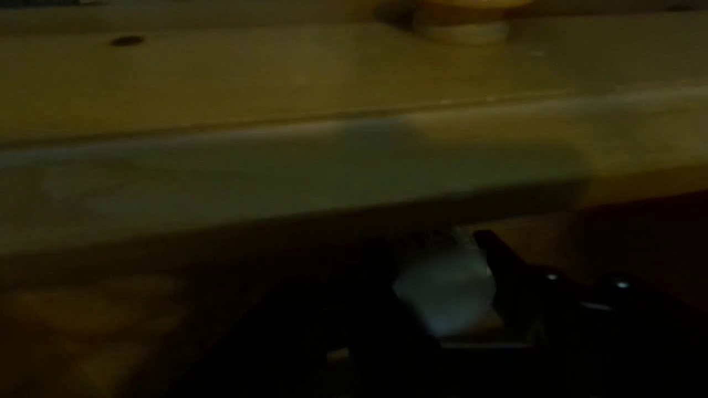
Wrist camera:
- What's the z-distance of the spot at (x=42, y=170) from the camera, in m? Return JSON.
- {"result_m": 0.082}
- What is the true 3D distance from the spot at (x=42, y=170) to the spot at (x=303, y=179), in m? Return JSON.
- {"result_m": 0.052}
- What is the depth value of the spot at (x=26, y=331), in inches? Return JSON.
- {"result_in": 10.9}
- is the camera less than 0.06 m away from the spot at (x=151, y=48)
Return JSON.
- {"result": false}
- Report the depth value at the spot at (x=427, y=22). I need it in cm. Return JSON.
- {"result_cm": 13.4}
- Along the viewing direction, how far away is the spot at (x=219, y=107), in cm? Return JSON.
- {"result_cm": 9.9}
